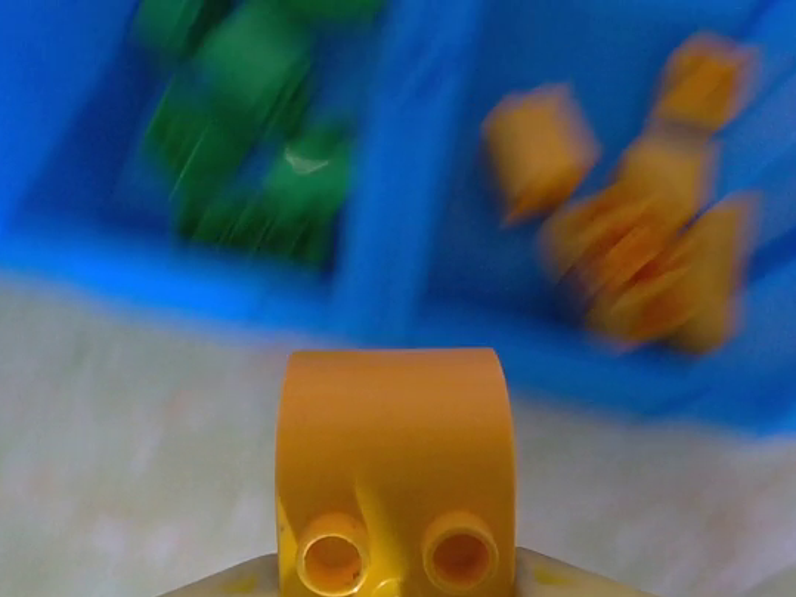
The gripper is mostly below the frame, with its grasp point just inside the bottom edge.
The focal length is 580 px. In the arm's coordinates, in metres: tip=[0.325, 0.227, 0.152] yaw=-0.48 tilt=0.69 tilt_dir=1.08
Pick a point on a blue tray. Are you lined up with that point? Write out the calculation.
Blue tray: at (31, 95)
Going straight down, the gripper lands at: (396, 581)
Gap right in the picture ≈ -0.126 m
Gap up in the picture ≈ 0.159 m
Picture right, in the arm's axes = (cos(yaw), sin(yaw)) = (cos(-0.48), sin(-0.48)) = (0.887, -0.462)
Picture up, in the arm's axes = (-sin(yaw), cos(yaw)) = (0.462, 0.887)
Move = gap right × picture right + gap up × picture up = -0.126 × (0.887, -0.462) + 0.159 × (0.462, 0.887) = (-0.038, 0.199) m
Target = tip + move = (0.325, 0.227) + (-0.038, 0.199) = (0.287, 0.426) m
Distance to move = √((-0.038)² + 0.199²) = 0.203 m
Lined up (within 0.02 m)? 0.203 ≥ 0.02, so no
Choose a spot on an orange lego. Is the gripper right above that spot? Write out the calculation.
Orange lego: at (703, 87)
Going straight down, the gripper lands at: (396, 581)
Gap right in the picture ≈ 0.148 m
Gap up in the picture ≈ 0.196 m
Picture right, in the arm's axes = (cos(yaw), sin(yaw)) = (cos(-0.48), sin(-0.48)) = (0.887, -0.462)
Picture up, in the arm's axes = (-sin(yaw), cos(yaw)) = (0.462, 0.887)
Move = gap right × picture right + gap up × picture up = 0.148 × (0.887, -0.462) + 0.196 × (0.462, 0.887) = (0.222, 0.105) m
Target = tip + move = (0.325, 0.227) + (0.222, 0.105) = (0.547, 0.332) m
Distance to move = √(0.222² + 0.105²) = 0.246 m
Lined up (within 0.02 m)? 0.246 ≥ 0.02, so no
